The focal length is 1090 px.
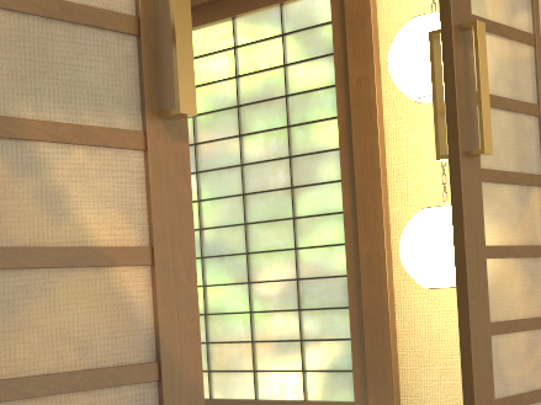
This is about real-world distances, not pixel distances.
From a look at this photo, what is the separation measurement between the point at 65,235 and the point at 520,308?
1507 mm

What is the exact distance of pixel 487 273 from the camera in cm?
260

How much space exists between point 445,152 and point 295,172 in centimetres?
280

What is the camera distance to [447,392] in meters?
4.87

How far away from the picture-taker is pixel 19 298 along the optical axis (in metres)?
1.48

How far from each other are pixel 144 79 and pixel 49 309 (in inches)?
16.2

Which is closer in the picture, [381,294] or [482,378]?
[482,378]

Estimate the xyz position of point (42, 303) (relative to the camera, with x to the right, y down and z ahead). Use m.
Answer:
(-0.32, 0.14, 1.51)

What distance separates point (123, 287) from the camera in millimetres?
1646

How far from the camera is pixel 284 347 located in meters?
5.42

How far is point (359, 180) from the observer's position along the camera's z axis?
512 cm

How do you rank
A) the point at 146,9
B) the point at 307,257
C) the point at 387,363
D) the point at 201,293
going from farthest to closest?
the point at 201,293 > the point at 307,257 > the point at 387,363 > the point at 146,9

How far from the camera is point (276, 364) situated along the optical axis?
545cm

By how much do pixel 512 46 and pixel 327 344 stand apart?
267cm

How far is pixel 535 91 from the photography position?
2.93 meters

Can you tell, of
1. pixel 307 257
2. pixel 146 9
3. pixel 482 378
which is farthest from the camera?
pixel 307 257

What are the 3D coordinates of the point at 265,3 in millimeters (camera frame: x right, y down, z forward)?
(-32, -977, 5523)

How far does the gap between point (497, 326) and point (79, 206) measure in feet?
4.42

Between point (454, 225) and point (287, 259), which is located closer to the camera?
point (454, 225)

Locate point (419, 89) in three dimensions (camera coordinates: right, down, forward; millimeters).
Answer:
(543, -413, 4183)

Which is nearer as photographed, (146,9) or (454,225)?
(146,9)

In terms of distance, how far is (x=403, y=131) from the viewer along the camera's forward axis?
5054 millimetres

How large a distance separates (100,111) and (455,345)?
347cm
